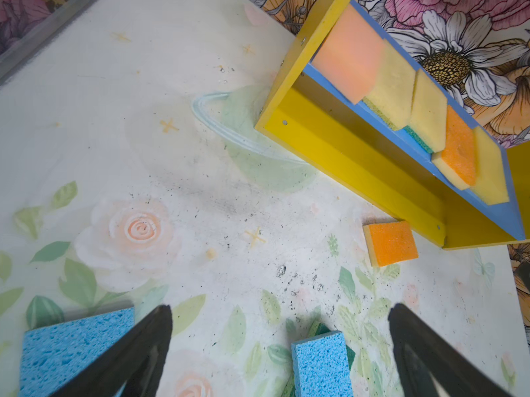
If the yellow foam sponge at (490, 187) drifted to the right in the image and the orange sponge at (388, 238) didn't move, would the two get closer horizontally?
[A] yes [B] no
[B]

Would a gripper moving from the orange sponge at (388, 238) to the yellow foam sponge at (490, 187) need to go leftward in the frame?
[A] no [B] yes
[A]

